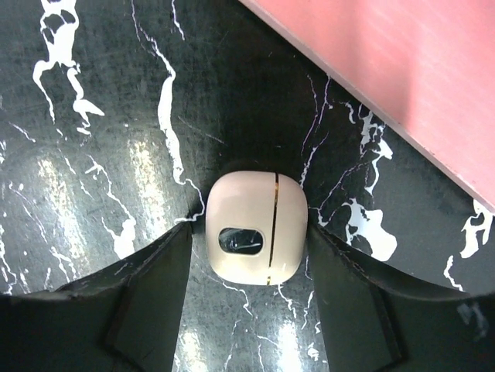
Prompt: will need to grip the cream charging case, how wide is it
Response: The physical width of the cream charging case comes out to 0.043 m.

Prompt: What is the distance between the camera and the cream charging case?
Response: As far as I can tell, the cream charging case is 0.123 m from the camera.

